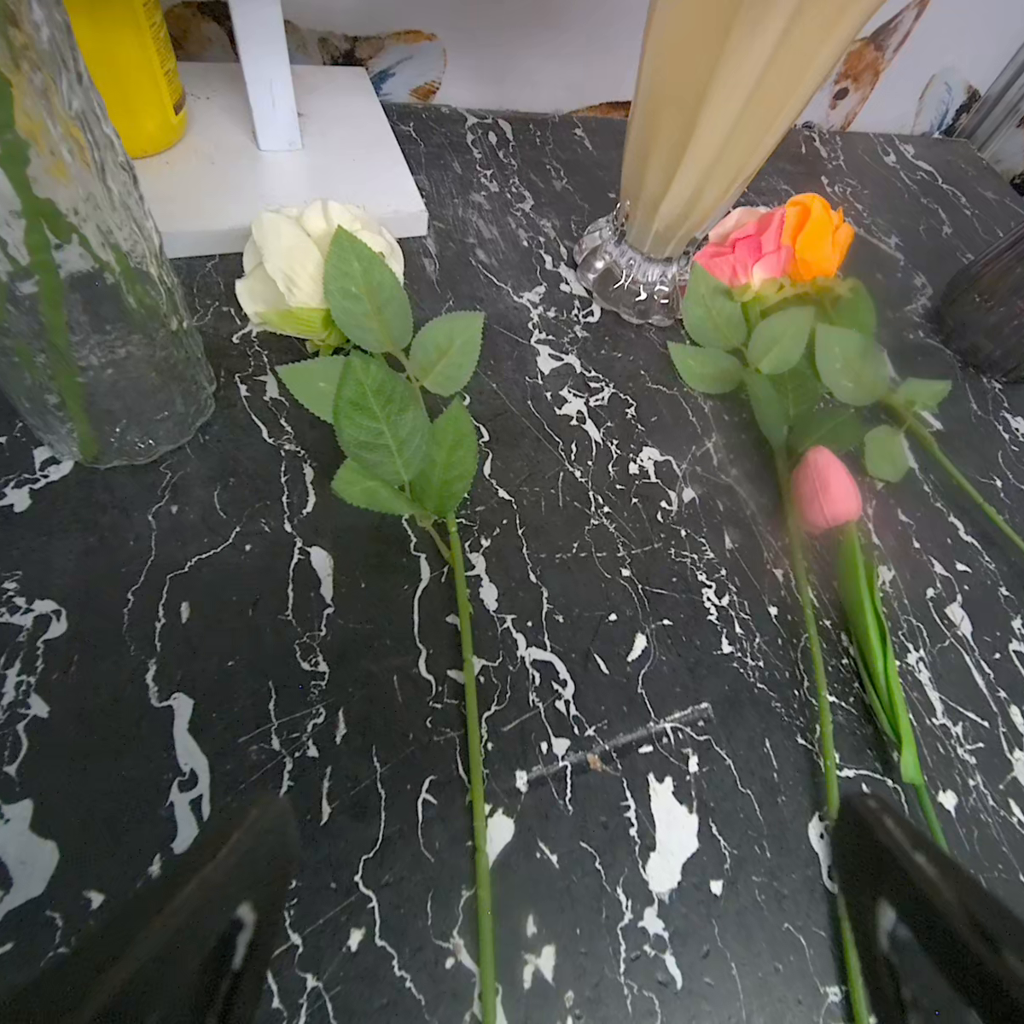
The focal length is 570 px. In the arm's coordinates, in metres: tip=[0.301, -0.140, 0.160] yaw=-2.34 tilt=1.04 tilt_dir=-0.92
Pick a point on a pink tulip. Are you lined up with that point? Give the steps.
Pink tulip: at (822, 481)
Going straight down, the gripper lands at: (468, 852)
Gap right in the image: about 0.173 m
Gap up in the image: about 0.165 m
Image right, in the arm's axes = (cos(yaw), sin(yaw)) = (cos(-2.34), sin(-2.34)) = (-0.696, -0.718)
Image up, in the arm's axes = (-sin(yaw), cos(yaw)) = (0.718, -0.696)
Move = gap right * image right + gap up * image up = 0.173 * (-0.696, -0.718) + 0.165 * (0.718, -0.696) = (-0.002, -0.239) m
Goal = tip + move = (0.301, -0.140) + (-0.002, -0.239) = (0.299, -0.379) m
Distance to move = sqrt((-0.002)^2 + (-0.239)^2) = 0.239 m
Lined up (within 0.02 m)? 0.239 >= 0.02, so no
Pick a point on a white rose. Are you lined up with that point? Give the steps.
White rose: at (282, 286)
Going straight down, the gripper lands at: (468, 852)
Gap right in the image: about -0.117 m
Gap up in the image: about 0.227 m
Image right, in the arm's axes = (cos(yaw), sin(yaw)) = (cos(-2.34), sin(-2.34)) = (-0.696, -0.718)
Image up, in the arm's axes = (-sin(yaw), cos(yaw)) = (0.718, -0.696)
Move = gap right * image right + gap up * image up = -0.117 * (-0.696, -0.718) + 0.227 * (0.718, -0.696) = (0.244, -0.074) m
Goal = tip + move = (0.301, -0.140) + (0.244, -0.074) = (0.545, -0.214) m
Distance to move = sqrt(0.244^2 + (-0.074)^2) = 0.255 m
Lined up (within 0.02 m)? 0.255 >= 0.02, so no
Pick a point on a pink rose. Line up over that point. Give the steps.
Pink rose: at (748, 253)
Going straight down, the gripper lands at: (468, 852)
Gap right in the image: about 0.150 m
Gap up in the image: about 0.322 m
Image right, in the arm's axes = (cos(yaw), sin(yaw)) = (cos(-2.34), sin(-2.34)) = (-0.696, -0.718)
Image up, in the arm's axes = (-sin(yaw), cos(yaw)) = (0.718, -0.696)
Move = gap right * image right + gap up * image up = 0.150 * (-0.696, -0.718) + 0.322 * (0.718, -0.696) = (0.127, -0.332) m
Goal = tip + move = (0.301, -0.140) + (0.127, -0.332) = (0.428, -0.472) m
Distance to move = sqrt(0.127^2 + (-0.332)^2) = 0.355 m
Lined up before moving (within 0.02 m)? 0.355 >= 0.02, so no
